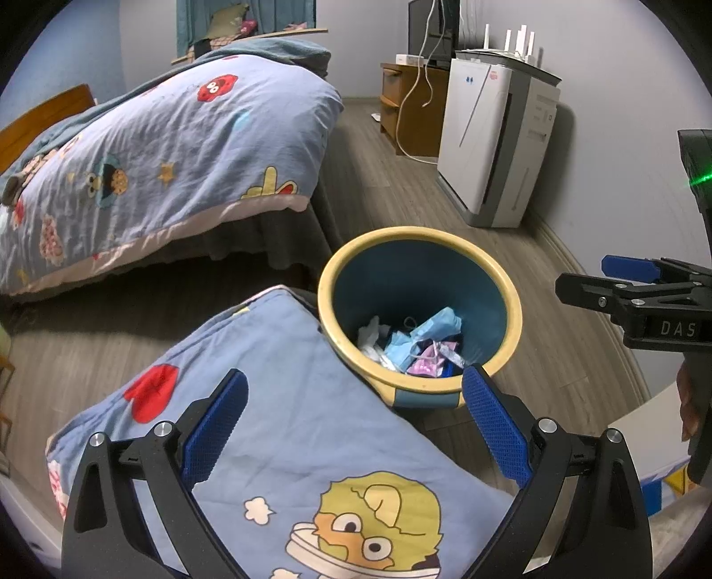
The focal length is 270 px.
Estimate depth: the spot at pixel (569, 283). Roughly is fine.
Roughly 13 cm from the viewpoint.

What is the true 3D distance from the spot at pixel (541, 144) to the spot at pixel (460, 165)? Roughly is fine.
Best guess: 32 cm.

What's the camera's distance to the spot at pixel (460, 165)? Roughly is fine.
86 cm from the camera.

I'd like the distance from the camera to the spot at pixel (498, 124). Roughly is fine.
60 cm from the camera.

Given the spot at pixel (214, 408) and the spot at pixel (396, 336), return the one farther from the camera.
It's the spot at pixel (396, 336).

Compute the depth of the spot at pixel (291, 354) in camera coordinates. Roughly is fine.
I'd say 30 cm.

